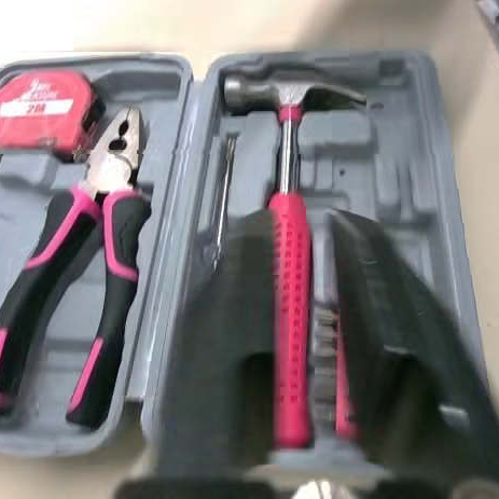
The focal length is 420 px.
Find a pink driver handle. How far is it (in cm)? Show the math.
Position in the image: (291, 224)
Endpoints: (289, 194), (294, 447)
Size in pixels = sqrt((294 - 289)^2 + (447 - 194)^2) = 253 px
Real size: about 9.6 cm
Depth = focal length * real size / size in pixels = 420 * 9.6 / 253 = 15.9 cm
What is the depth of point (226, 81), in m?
0.220
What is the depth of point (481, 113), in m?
0.207
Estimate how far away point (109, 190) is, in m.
0.198
